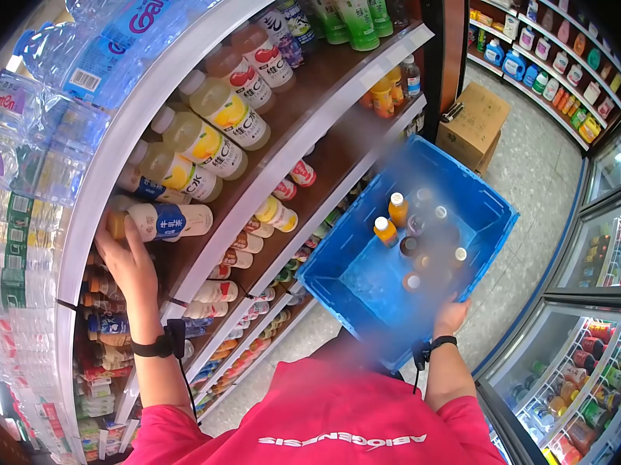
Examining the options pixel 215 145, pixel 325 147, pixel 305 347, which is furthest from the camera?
pixel 305 347

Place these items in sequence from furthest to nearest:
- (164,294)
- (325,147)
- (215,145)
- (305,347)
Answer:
(305,347)
(325,147)
(164,294)
(215,145)

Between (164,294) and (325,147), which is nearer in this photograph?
(164,294)

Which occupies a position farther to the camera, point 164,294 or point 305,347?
point 305,347

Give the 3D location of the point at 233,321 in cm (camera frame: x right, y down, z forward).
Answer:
(-26.4, 30.2, 74.6)

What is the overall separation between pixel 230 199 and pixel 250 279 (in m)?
0.389

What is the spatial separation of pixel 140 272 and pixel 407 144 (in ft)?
2.514

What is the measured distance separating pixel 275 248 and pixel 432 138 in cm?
82.3

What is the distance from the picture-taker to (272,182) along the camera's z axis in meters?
0.428

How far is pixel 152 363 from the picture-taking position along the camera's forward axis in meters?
0.261

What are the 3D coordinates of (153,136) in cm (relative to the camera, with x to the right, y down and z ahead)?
(-24.2, -15.7, 29.3)

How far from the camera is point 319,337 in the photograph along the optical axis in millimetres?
1399

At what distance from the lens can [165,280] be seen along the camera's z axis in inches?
18.82

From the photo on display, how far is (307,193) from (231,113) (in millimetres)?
489

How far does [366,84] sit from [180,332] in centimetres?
58.7

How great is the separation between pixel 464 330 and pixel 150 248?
148.8 centimetres

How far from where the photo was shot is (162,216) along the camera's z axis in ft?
1.014

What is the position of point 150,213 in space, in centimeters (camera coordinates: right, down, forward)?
(-22.8, -3.2, 28.6)

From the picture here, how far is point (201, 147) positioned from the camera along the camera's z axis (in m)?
0.326

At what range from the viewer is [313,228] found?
0.730 metres

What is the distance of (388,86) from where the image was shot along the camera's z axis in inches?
22.05

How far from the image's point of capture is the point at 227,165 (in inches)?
15.13
